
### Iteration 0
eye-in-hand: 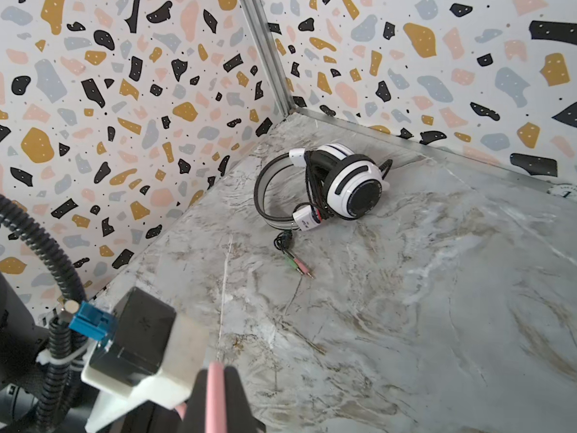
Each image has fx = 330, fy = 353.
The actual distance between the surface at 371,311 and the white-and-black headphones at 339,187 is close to 177 millimeters.

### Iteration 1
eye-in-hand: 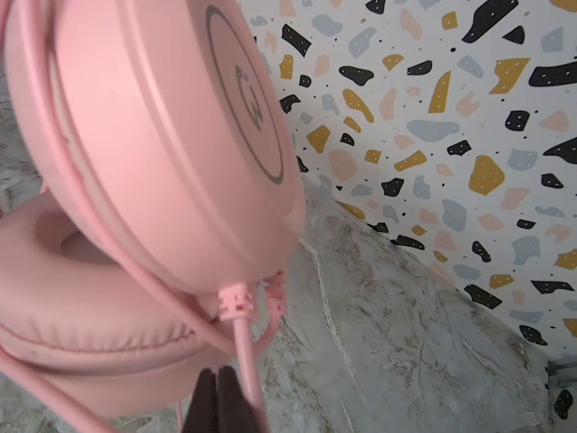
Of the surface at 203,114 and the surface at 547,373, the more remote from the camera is the surface at 547,373.
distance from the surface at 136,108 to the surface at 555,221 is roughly 634 millimeters
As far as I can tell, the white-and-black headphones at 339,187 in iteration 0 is 545 millimeters from the camera.

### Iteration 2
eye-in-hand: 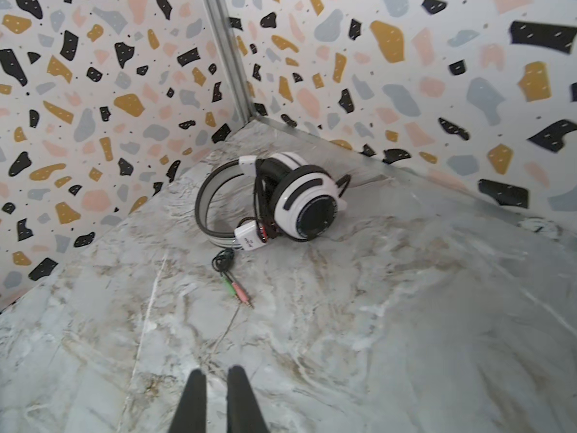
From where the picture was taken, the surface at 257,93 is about 754 millimeters away.
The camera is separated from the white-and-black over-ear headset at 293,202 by 446 millimeters.
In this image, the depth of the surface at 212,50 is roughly 687 millimeters.
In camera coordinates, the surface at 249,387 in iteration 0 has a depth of 483 millimeters.

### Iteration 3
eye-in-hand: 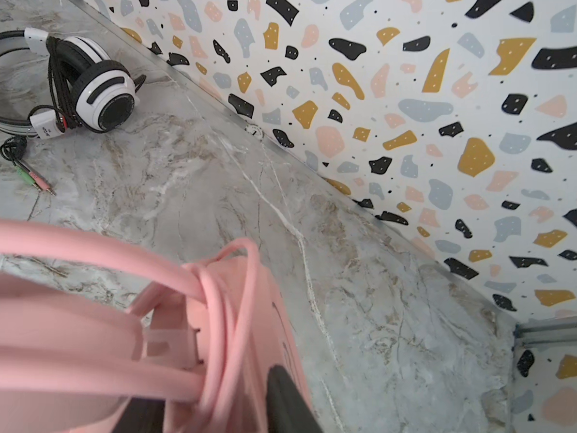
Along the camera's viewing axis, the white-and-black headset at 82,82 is 391 millimeters out.

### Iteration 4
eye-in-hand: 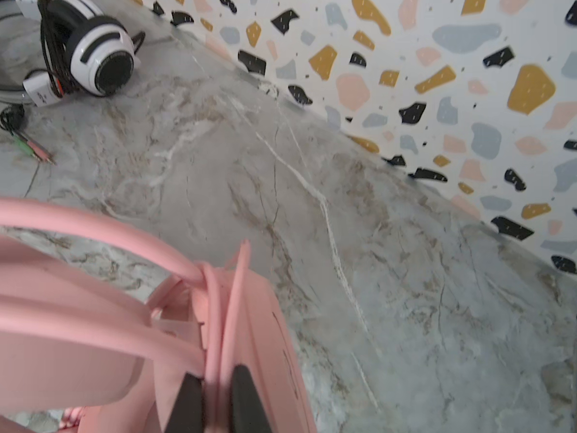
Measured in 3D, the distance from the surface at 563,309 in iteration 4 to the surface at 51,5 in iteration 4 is 850 millimeters.

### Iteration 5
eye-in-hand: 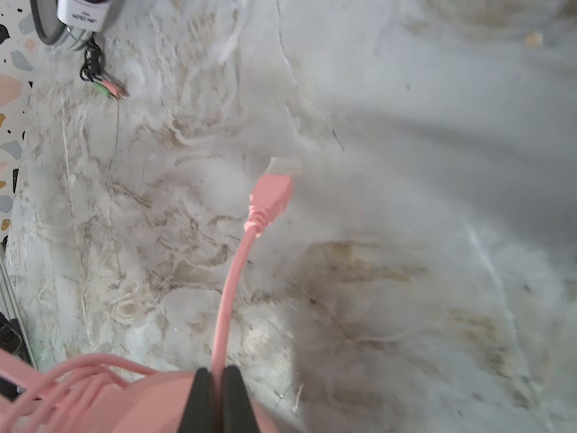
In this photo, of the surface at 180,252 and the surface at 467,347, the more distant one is the surface at 180,252.
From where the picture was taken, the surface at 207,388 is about 82 millimeters away.
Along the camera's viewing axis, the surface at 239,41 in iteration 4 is 541 millimeters out.
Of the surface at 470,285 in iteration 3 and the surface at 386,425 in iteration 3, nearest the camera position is the surface at 386,425 in iteration 3.
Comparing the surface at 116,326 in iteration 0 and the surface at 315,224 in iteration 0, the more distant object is the surface at 315,224 in iteration 0.
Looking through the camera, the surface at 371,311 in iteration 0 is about 507 millimeters away.
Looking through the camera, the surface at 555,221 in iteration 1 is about 555 millimeters away.
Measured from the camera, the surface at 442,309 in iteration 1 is 641 millimeters away.
